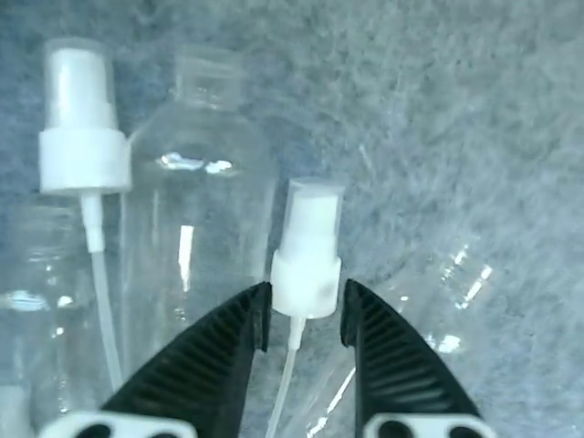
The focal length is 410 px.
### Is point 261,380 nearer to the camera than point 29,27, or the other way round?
Of point 261,380 and point 29,27, the one nearer the lens is point 29,27.

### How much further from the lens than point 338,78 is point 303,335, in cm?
Taking point 338,78 as the reference, point 303,335 is farther away by 2.8 cm.

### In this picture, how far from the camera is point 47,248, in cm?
Measured from the camera, point 47,248 is 14.7 cm away.

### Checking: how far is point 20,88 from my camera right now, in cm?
From where the picture was taken, point 20,88 is about 13.1 cm away.

